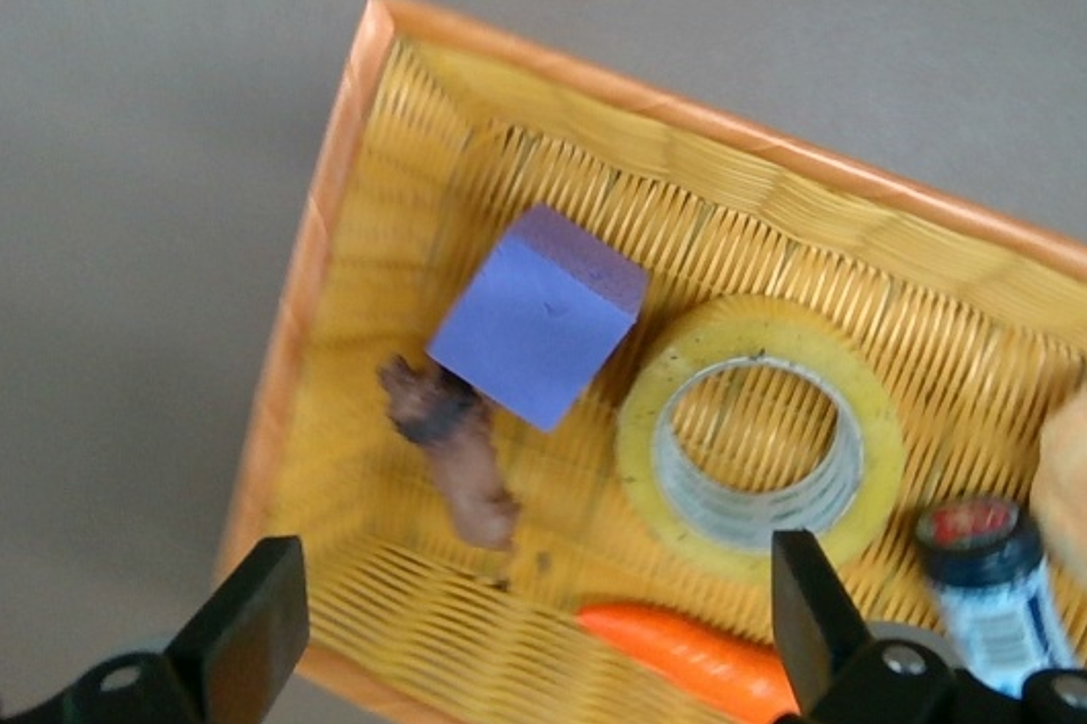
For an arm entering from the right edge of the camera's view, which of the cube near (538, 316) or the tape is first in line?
the tape
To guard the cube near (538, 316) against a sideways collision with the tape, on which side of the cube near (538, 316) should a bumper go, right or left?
right
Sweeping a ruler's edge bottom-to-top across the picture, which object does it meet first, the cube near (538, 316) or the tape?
the tape
